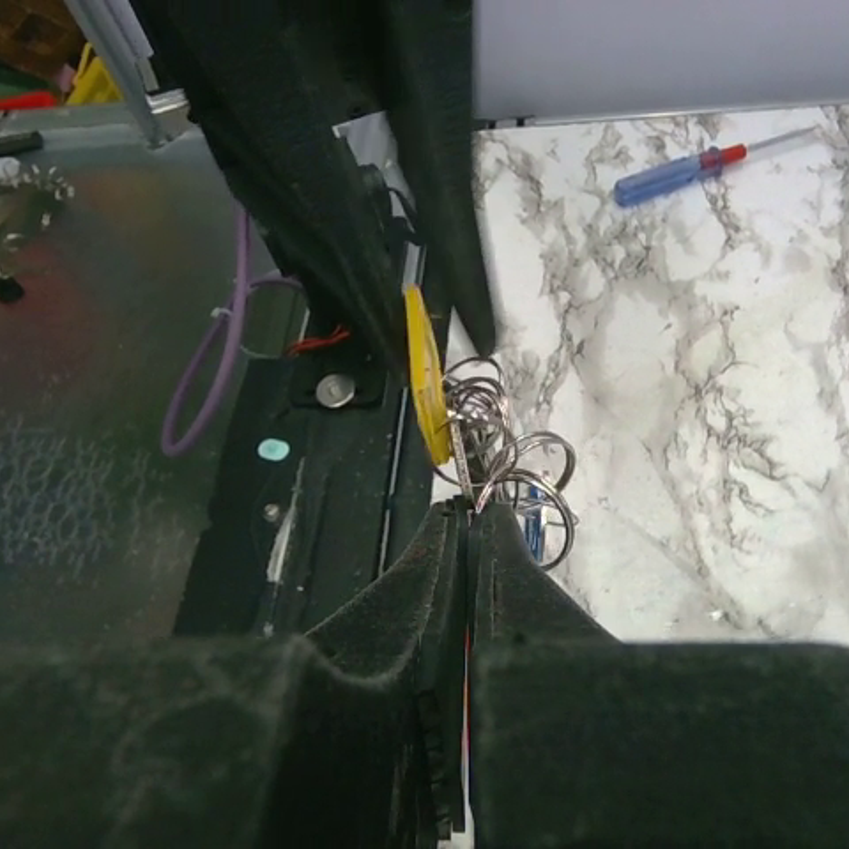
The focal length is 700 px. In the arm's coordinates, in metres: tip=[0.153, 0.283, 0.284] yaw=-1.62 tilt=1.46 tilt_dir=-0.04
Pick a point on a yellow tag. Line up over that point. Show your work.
Yellow tag: at (425, 370)
Going straight down, the gripper lands at: (544, 743)
Gap right in the image ≈ -0.009 m
Gap up in the image ≈ 0.028 m
Image right, in the arm's axes = (cos(yaw), sin(yaw)) = (cos(-1.62), sin(-1.62)) = (-0.049, -0.999)
Image up, in the arm's axes = (-sin(yaw), cos(yaw)) = (0.999, -0.049)
Move = gap right × image right + gap up × image up = -0.009 × (-0.049, -0.999) + 0.028 × (0.999, -0.049) = (0.028, 0.008) m
Target = tip + move = (0.153, 0.283) + (0.028, 0.008) = (0.181, 0.291) m
Length of the move = √(0.028² + 0.008²) = 0.029 m
Already lined up (within 0.02 m)? 0.029 ≥ 0.02, so no
